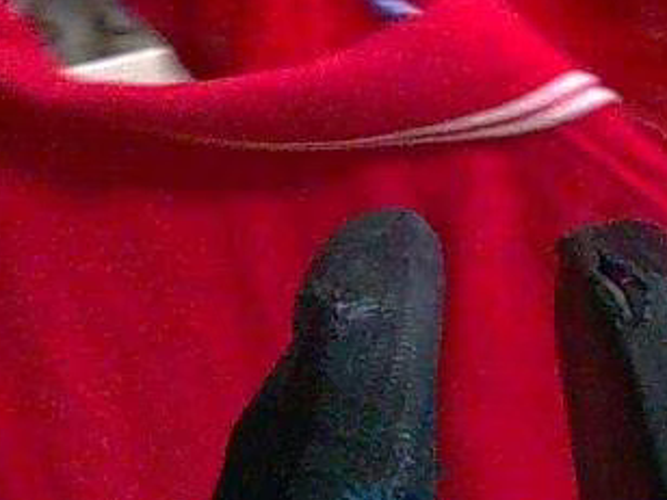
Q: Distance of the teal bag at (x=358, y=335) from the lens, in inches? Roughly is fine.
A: I don't see the teal bag anywhere in the frame.
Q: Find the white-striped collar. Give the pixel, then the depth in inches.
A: (x=484, y=109), 8 in
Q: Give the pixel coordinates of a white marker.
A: This image doesn't seem to have a white marker in it.
